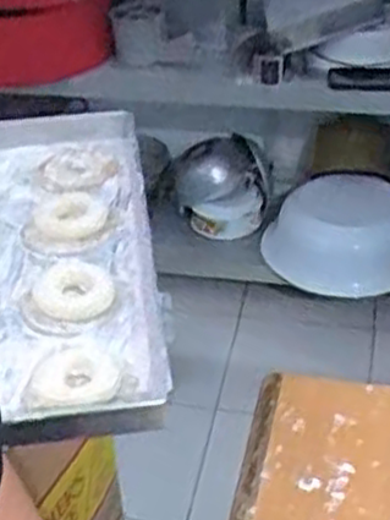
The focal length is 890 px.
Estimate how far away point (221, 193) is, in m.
1.872
